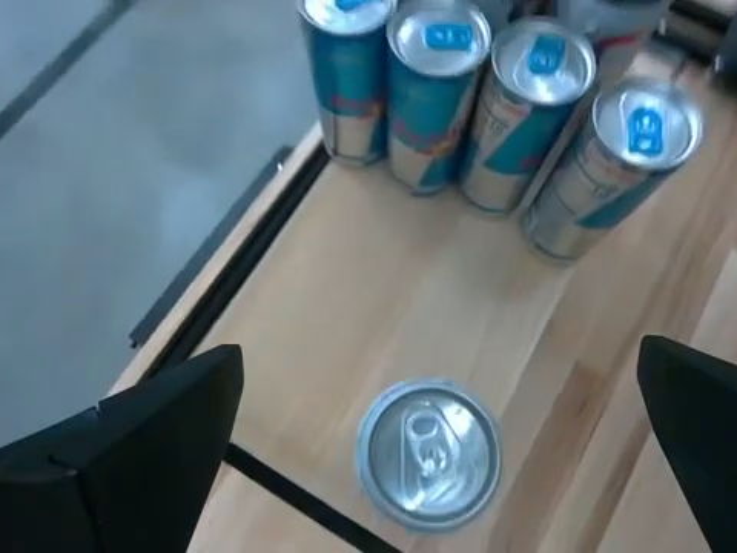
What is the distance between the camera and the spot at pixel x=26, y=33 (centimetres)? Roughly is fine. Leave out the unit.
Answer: 166
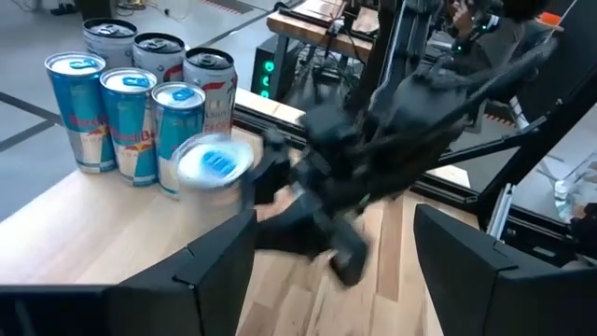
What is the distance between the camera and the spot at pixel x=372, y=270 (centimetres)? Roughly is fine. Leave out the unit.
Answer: 54
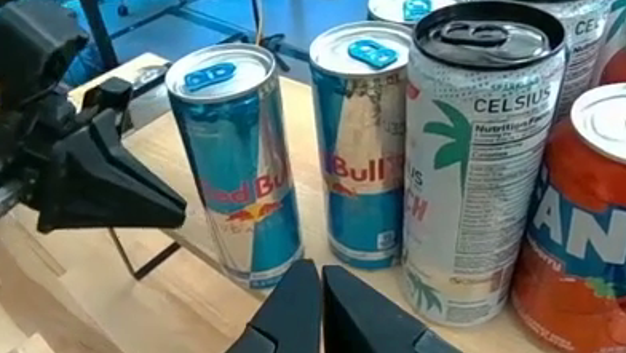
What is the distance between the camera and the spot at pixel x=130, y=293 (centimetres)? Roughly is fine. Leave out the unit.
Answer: 50
